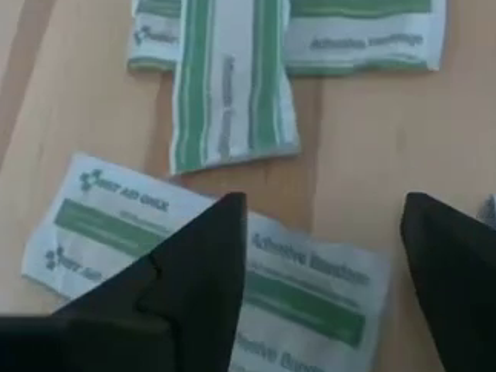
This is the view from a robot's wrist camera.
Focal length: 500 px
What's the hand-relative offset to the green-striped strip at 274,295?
Left 0.5 inches, down 0.5 inches, back 0.5 inches
